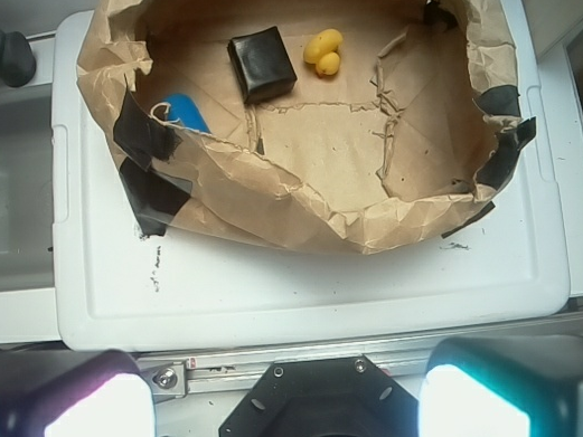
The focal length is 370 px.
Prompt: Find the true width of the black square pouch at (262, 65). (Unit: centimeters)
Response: 4.3 centimeters

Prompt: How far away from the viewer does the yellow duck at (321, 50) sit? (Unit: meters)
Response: 0.285 meters

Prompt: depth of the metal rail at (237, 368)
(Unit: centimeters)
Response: 27.9 centimeters

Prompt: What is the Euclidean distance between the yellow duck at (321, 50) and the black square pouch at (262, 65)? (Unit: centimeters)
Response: 4.9 centimeters

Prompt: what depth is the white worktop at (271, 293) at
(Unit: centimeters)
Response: 28.3 centimeters

